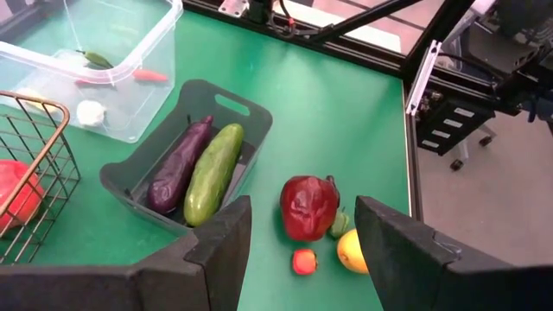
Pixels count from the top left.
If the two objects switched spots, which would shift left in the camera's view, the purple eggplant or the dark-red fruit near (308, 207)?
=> the dark-red fruit
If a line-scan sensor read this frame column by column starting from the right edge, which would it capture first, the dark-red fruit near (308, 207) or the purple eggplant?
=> the dark-red fruit
